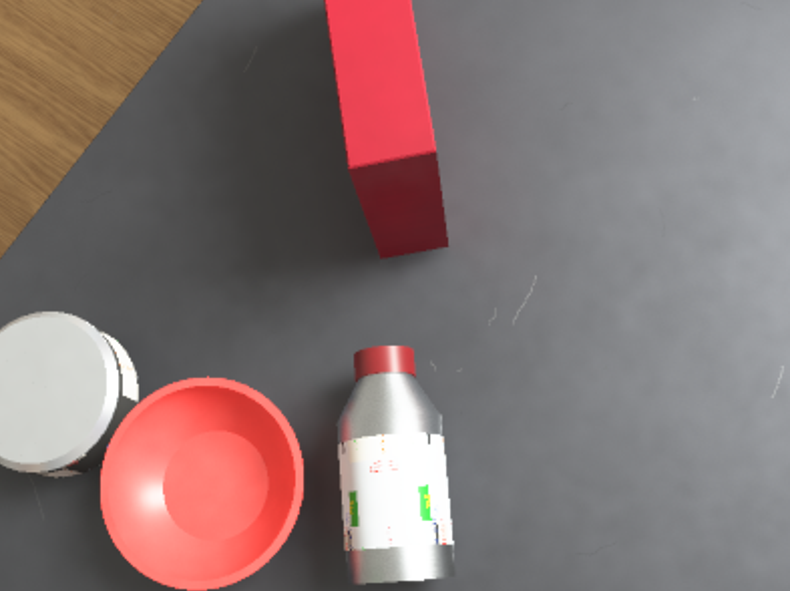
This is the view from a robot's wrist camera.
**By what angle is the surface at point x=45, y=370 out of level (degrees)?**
0

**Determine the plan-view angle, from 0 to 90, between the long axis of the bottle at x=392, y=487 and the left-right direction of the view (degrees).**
85

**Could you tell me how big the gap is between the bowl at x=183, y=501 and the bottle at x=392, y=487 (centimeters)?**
1.8

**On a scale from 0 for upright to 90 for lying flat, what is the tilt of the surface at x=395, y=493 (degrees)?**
84

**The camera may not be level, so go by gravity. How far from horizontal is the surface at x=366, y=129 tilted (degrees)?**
0

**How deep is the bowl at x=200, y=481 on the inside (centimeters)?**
2.4

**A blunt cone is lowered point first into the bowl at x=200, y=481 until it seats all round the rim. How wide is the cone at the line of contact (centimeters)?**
9.6

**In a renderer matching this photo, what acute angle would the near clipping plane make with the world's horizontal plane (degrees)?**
18

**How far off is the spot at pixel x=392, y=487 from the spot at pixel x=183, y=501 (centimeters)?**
12.2

